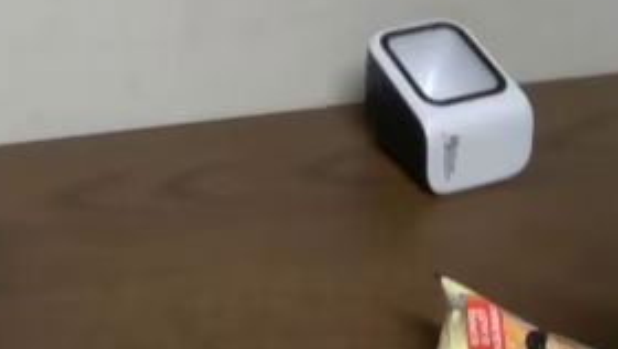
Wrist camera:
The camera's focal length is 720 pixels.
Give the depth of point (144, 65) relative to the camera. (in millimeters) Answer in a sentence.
Measured from the camera, point (144, 65) is 604 millimeters away.

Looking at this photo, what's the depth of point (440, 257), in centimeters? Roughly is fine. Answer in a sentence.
The estimated depth of point (440, 257) from the camera is 50 centimeters.

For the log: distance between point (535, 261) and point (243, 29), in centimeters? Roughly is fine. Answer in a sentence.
The vector from point (535, 261) to point (243, 29) has a length of 29 centimeters.

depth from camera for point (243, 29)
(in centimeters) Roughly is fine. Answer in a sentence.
In camera coordinates, point (243, 29) has a depth of 61 centimeters.

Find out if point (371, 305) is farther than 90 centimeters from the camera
no

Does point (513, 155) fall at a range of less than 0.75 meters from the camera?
yes

